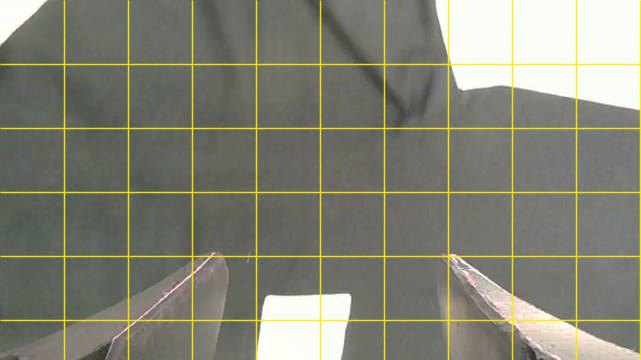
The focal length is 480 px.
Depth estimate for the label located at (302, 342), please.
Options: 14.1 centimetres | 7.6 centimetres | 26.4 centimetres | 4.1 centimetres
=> 26.4 centimetres
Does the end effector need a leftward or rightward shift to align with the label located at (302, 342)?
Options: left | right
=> left
